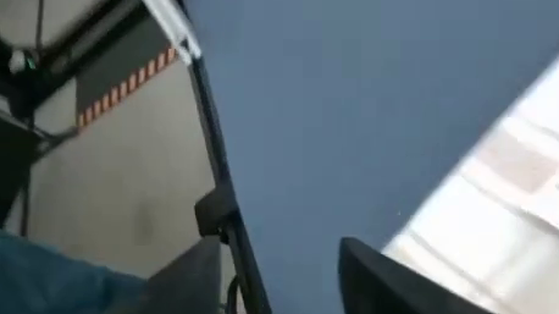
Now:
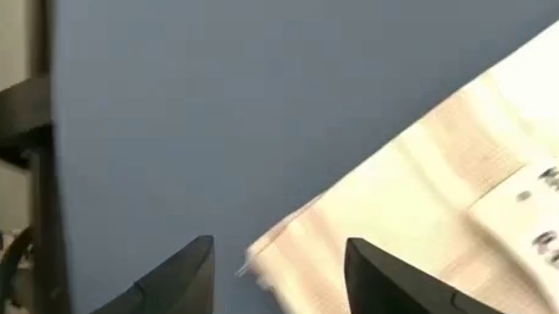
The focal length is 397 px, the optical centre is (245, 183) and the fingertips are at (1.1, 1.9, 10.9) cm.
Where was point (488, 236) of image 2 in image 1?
[546, 224]
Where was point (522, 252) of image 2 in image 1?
out of view
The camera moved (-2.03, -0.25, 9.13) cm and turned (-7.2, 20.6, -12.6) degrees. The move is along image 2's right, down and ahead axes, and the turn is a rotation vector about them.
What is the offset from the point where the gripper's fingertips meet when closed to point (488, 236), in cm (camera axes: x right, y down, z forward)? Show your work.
In image 1: (546, 224)
Lens distortion: small
Corrected for the turn = (546, 224) rotated by (7.2, -20.6, 12.6) degrees = (354, 211)
Parallax in x = 354 - 488 = -134 px
Pixels from centre = 354 - 245 = 109 px
Depth = (focal length * move right - pixels from centre * move ahead) / parallax = (397 * (-2.03) - 109 * 9.13) / (-134) = (-805.91 - 995.17) / (-134) = -1801.08 / (-134) = 13.4 cm
Right of the camera = (x - centre x) * depth / focal length = (488 - 245) * 13.4 / 397 = 8.2 cm
Down from the camera = (y - centre y) * depth / focal length = (236 - 183) * 13.4 / 397 = 1.8 cm
Offset = (right, down, depth) - fingertips = (8.2, 1.8, 13.4) - (1.1, 1.9, 10.9) = (7.1, -0.1, 2.5) cm
Between the fingers? no
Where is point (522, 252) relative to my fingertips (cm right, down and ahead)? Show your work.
In image 1: out of view, so can't triangulate
Estimated depth: about 12.7 cm
Right of the camera = (x - centre x) * depth / focal length = (522 - 245) * 12.7 / 397 = 8.9 cm
Down from the camera = (y - centre y) * depth / focal length = (252 - 183) * 12.7 / 397 = 2.2 cm
Offset = (right, down, depth) - fingertips = (8.9, 2.2, 12.7) - (1.1, 1.9, 10.9) = (7.8, 0.3, 1.8) cm
Between the fingers? no
